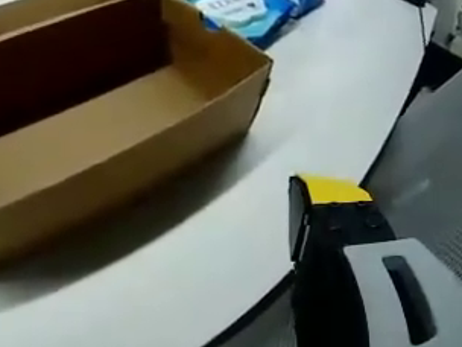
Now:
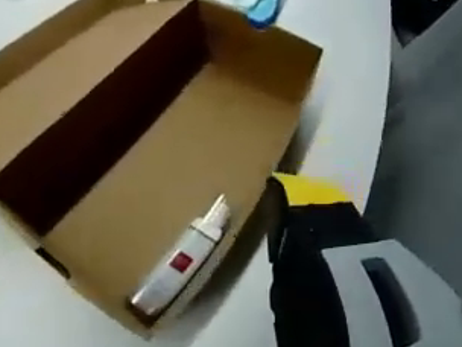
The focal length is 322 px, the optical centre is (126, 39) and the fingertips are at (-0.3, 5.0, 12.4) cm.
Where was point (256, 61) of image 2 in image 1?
[208, 68]
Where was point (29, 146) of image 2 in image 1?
out of view
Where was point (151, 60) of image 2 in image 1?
[90, 34]
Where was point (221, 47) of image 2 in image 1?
[179, 48]
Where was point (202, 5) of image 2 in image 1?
[164, 0]
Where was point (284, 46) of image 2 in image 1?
[235, 50]
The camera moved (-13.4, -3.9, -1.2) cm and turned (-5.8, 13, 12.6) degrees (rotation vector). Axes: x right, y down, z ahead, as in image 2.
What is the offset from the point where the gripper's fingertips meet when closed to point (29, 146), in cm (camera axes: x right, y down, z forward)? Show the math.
Match in image 1: out of view, so can't triangulate
Depth by eye ≈ 21.9 cm
Right of the camera ≈ -7.0 cm
Down from the camera ≈ 7.8 cm
Offset = (right, down, depth) − fingertips = (-7.0, 7.8, 21.9) − (-0.3, 5.0, 12.4) = (-6.7, 2.8, 9.5) cm
Between the fingers? no
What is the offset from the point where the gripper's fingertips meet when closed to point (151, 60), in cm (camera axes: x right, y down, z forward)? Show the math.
Match in image 1: (90, 34)
Lens distortion: small
With the camera's turn undone = (90, 34) rotated by (5.8, -13, -12.6) degrees = (9, 17)
Parallax in x = 9 − 151 = -142 px
Pixels from centre = 9 − 126 = -117 px
Depth = (focal length × move right − pixels from centre × move ahead) / parallax = (322 × (-13.4) − (-117) × (-1.2)) / (-142) = (-4314.8 − 140.4) / (-142) = -4455.2 / (-142) = 31.4 cm
Right of the camera = (x − centre x) × depth / focal length = (151 − 126) × 31.4 / 322 = 2.4 cm
Down from the camera = (y − centre y) × depth / focal length = (60 − 39) × 31.4 / 322 = 2.0 cm
Offset = (right, down, depth) − fingertips = (2.4, 2.0, 31.4) − (-0.3, 5.0, 12.4) = (2.7, -3.0, 19.0) cm
Between the fingers? no
